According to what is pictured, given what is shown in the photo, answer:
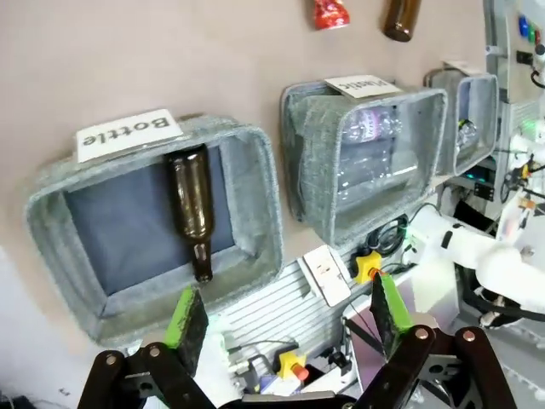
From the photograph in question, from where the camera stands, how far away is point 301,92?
16.55 inches

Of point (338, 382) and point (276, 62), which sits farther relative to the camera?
point (338, 382)

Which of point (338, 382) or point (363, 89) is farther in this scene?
point (338, 382)

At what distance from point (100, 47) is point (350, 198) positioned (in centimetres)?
46.1

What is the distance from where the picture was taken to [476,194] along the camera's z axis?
1829 millimetres

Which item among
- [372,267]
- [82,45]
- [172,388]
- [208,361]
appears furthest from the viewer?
[372,267]

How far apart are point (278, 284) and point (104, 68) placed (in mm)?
609

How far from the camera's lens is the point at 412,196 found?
563mm

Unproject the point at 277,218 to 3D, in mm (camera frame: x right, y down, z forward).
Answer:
(5, 12, 393)

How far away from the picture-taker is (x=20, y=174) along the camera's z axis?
26.8 centimetres

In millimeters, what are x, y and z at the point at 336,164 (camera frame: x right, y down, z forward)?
(77, -54, 365)

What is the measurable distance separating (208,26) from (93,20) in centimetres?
14.1

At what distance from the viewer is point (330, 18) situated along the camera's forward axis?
0.366 meters

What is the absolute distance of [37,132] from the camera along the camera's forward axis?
267 mm

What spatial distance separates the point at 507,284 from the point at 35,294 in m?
1.012

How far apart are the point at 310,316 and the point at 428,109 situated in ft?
2.095

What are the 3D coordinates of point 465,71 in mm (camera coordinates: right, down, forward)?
(448, -322, 571)

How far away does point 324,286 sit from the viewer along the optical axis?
28.37 inches

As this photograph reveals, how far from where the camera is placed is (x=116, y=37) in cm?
27.8

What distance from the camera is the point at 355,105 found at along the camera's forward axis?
34.5 cm

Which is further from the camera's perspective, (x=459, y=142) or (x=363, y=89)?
(x=459, y=142)

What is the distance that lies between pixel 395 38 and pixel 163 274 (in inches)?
21.70

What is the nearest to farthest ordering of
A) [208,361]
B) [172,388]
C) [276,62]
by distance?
[172,388]
[276,62]
[208,361]
